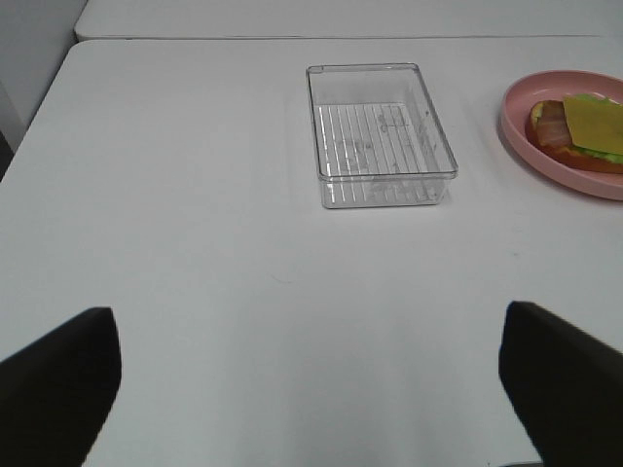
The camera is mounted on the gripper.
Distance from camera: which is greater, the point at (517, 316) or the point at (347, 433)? point at (347, 433)
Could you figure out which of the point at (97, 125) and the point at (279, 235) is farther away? point at (97, 125)
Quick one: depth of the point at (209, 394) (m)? 0.355
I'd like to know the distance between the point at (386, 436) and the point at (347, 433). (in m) 0.028
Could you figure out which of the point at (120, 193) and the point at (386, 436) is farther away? point at (120, 193)
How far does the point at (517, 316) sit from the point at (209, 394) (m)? 0.293
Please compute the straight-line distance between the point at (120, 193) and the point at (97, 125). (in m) 0.120
